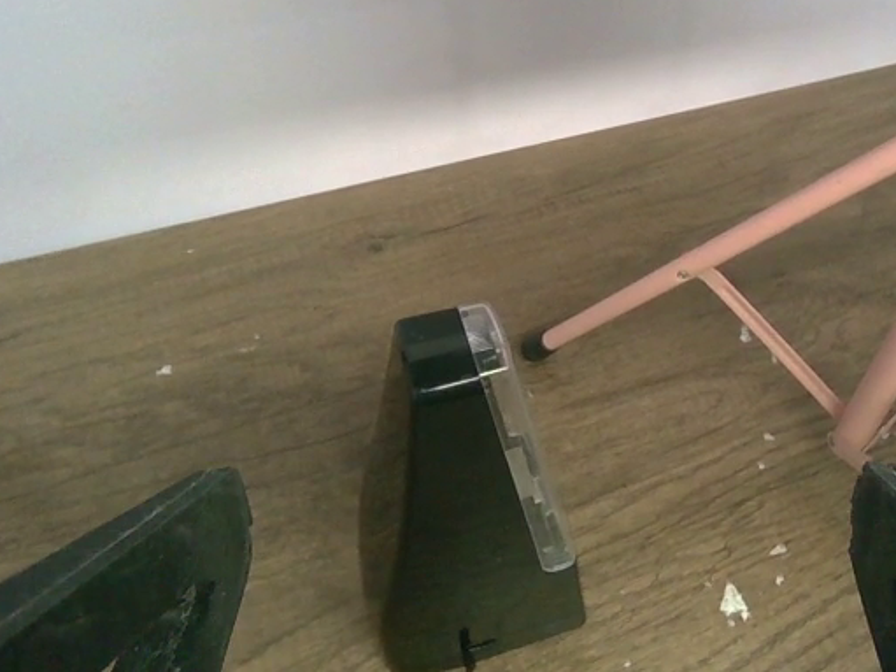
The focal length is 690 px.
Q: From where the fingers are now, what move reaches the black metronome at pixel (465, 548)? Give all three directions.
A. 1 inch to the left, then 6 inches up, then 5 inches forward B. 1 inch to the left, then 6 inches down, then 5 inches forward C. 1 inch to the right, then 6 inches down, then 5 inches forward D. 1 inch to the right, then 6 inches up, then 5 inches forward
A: B. 1 inch to the left, then 6 inches down, then 5 inches forward
